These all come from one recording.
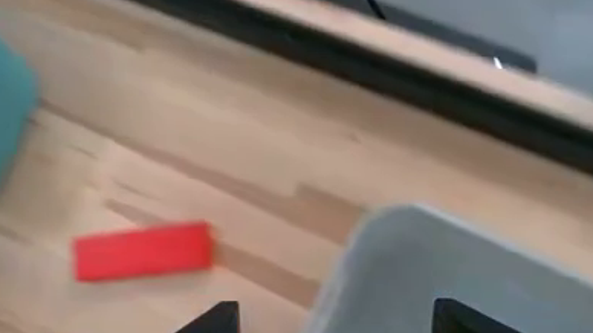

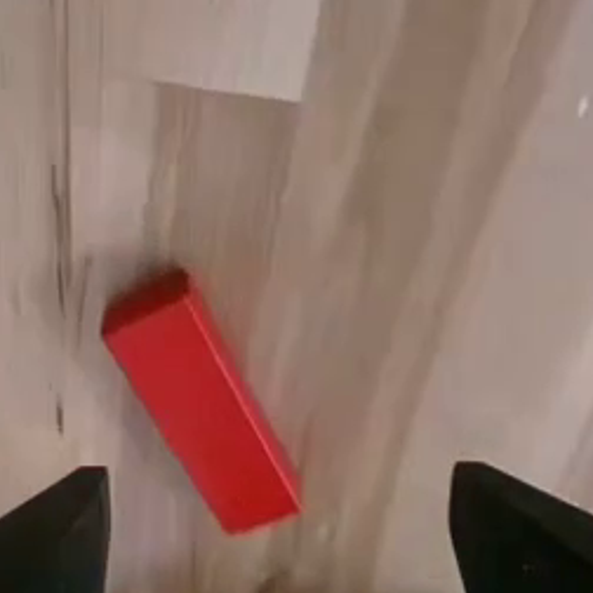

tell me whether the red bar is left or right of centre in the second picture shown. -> left
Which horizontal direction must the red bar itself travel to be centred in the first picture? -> right
